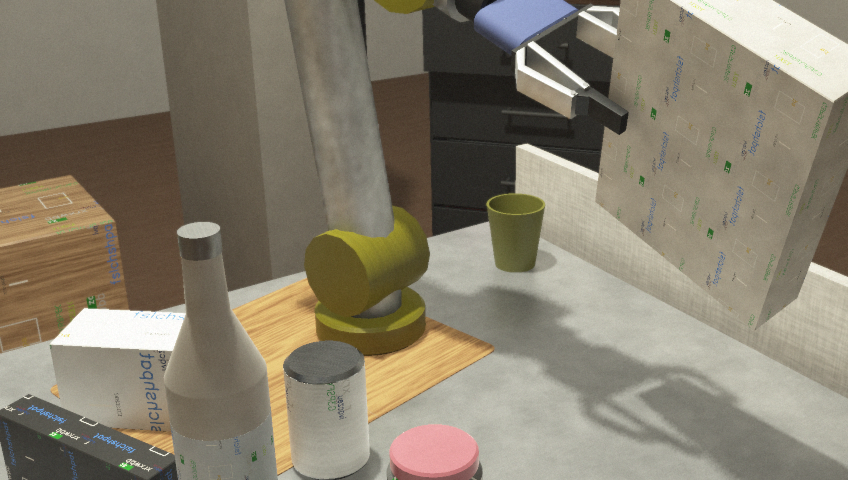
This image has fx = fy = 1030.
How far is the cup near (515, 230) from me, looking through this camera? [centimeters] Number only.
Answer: 132.0
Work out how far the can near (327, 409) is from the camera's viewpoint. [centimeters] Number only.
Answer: 91.5
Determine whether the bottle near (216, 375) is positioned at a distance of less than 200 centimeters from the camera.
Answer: Yep
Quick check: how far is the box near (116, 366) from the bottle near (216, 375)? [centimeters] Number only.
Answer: 30.8
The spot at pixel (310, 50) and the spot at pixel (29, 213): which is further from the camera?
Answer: spot at pixel (29, 213)
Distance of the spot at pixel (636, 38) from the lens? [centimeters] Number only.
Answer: 82.4
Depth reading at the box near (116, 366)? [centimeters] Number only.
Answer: 100.6
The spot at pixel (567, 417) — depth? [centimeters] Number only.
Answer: 103.9
